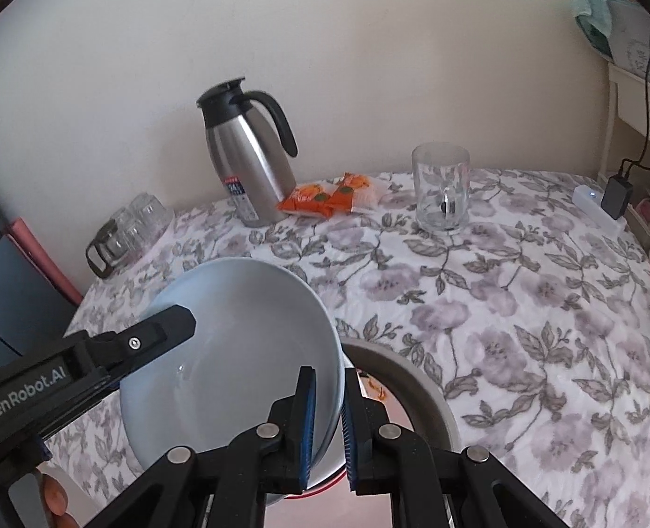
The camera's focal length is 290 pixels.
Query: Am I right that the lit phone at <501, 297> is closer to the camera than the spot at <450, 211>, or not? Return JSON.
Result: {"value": null}
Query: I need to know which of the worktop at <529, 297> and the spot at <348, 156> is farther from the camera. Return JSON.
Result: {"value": "spot at <348, 156>"}
